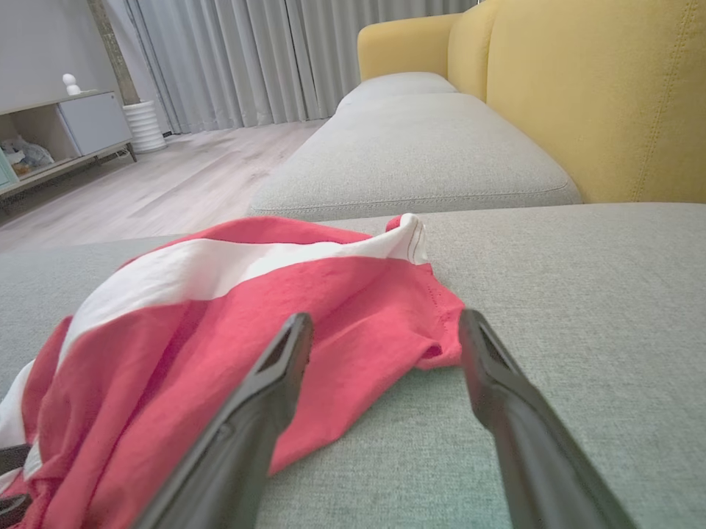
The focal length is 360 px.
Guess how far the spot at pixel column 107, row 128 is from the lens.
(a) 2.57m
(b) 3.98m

a

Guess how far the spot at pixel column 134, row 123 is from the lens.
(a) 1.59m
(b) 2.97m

b

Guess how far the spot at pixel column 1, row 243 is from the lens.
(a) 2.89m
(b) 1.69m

b

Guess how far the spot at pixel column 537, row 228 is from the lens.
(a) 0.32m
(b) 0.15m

a

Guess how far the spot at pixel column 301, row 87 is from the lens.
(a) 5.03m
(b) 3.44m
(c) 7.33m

b

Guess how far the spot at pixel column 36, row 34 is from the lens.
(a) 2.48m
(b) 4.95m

a

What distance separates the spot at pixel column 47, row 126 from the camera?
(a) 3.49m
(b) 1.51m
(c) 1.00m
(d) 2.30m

d

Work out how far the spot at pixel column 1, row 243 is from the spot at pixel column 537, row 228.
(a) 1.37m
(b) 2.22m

b

